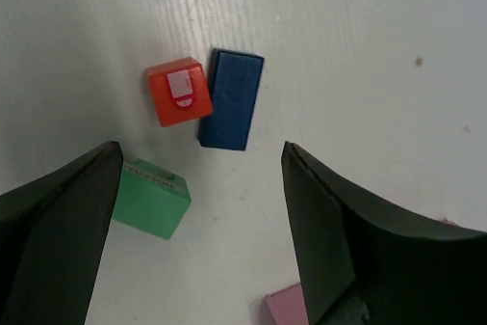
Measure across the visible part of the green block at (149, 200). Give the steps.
Physical span ≈ 3.7 cm
Edge pixels: (138, 228), (162, 170)
Apparent span = sqrt((162 - 138)^2 + (228 - 170)^2) = 63 px
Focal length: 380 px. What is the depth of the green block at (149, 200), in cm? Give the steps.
Distance = focal length * physical span / apparent span = 380 * 3.7 / 63 = 22.3 cm
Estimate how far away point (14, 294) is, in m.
0.07
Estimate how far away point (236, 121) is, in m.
0.23
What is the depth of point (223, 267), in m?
0.27
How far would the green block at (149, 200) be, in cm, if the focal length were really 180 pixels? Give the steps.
Distance = focal length * physical span / apparent span = 180 * 3.7 / 63 = 10.6 cm
